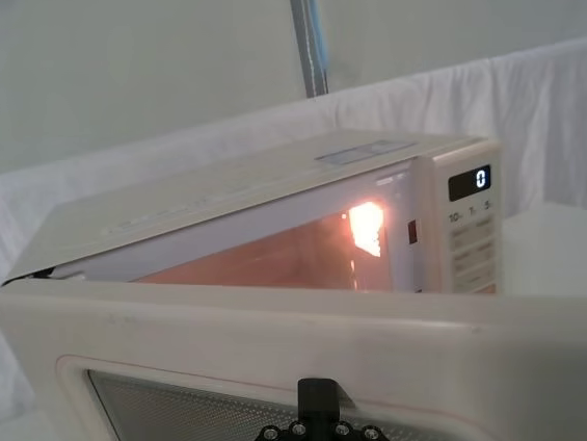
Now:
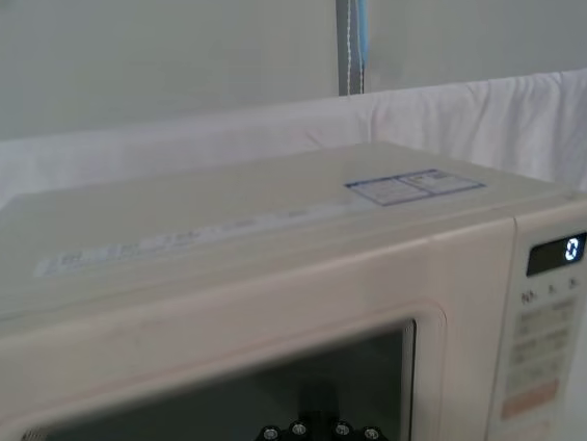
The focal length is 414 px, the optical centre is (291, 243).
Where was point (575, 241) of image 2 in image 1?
[482, 173]
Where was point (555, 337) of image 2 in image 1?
[484, 248]
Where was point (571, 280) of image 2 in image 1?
[486, 202]
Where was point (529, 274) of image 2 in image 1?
[452, 199]
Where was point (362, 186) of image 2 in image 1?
[327, 157]
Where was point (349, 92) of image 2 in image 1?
[315, 95]
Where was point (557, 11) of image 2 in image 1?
[486, 8]
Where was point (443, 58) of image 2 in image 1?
[393, 58]
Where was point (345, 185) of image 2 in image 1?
[315, 159]
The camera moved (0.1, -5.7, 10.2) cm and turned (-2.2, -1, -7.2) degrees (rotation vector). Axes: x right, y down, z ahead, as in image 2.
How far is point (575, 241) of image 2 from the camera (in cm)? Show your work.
Same point in image 1: (482, 173)
Lens distortion: small
With the camera's turn undone = (482, 173) rotated by (2.2, 1, 7.2) degrees = (500, 181)
Disparity in x = 500 − 575 = -75 px
Pixels from centre = 500 − 291 = 209 px
Depth = (focal length × move right − pixels from centre × move ahead) ÷ disparity = (414 × 0.1 − 209 × 10.2) ÷ (-75) = (41.4 − 2131.8) ÷ (-75) = -2090.4 ÷ (-75) = 27.9 cm
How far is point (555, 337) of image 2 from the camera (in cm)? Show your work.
Same point in image 1: (484, 248)
Lens distortion: small
With the camera's turn undone = (484, 248) rotated by (2.2, 1, 7.2) degrees = (492, 257)
Disparity in y = 257 − 337 = -80 px
Pixels from centre = 257 − 243 = 14 px
Depth = (focal length × move down − pixels from centre × move ahead) ÷ disparity = (414 × (-5.7) − 14 × 10.2) ÷ (-80) = (-2359.8 − 142.8) ÷ (-80) = -2502.6 ÷ (-80) = 31.3 cm
